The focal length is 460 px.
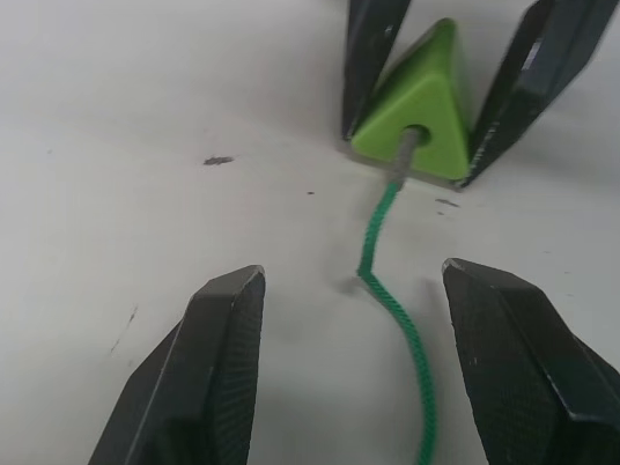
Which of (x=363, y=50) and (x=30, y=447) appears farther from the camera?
(x=363, y=50)

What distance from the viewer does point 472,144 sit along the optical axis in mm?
118

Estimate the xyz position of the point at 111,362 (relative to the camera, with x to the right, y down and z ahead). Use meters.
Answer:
(-0.040, 0.027, 0.093)

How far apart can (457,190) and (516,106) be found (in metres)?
0.027

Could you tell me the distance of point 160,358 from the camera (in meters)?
0.066

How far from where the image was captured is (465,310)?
0.083m

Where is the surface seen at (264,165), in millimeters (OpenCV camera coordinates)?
(-12, -18, 123)

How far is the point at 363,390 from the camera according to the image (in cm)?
9.3

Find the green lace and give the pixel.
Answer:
(398,305)

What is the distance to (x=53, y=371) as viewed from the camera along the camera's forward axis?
91 millimetres

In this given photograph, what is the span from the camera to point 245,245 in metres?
0.109

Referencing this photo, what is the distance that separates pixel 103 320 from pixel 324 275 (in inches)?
1.94

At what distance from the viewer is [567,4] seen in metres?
0.100

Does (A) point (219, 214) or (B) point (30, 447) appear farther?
(A) point (219, 214)

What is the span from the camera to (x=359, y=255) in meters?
0.111

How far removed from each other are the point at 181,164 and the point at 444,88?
69mm

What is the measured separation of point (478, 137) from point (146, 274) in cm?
8.8

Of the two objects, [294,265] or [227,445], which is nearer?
[227,445]
